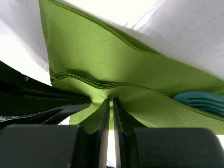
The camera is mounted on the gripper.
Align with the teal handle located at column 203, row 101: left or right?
right

